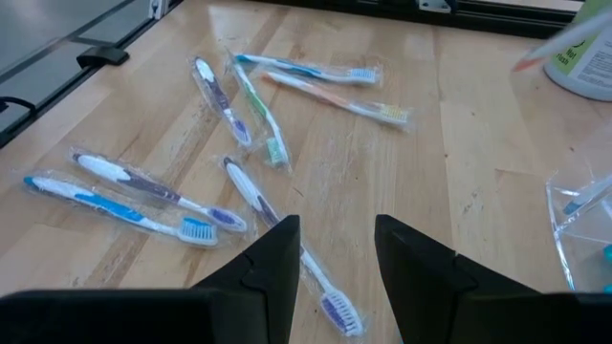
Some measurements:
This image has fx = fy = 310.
1. how far ahead along the gripper direction is the toothbrush at column 196, row 232
I need it in millimetres.
around 103 mm
2. How big is the sideways gap from the hand to the toothbrush at column 196, row 232, and which way (millimetres)?
93 mm left
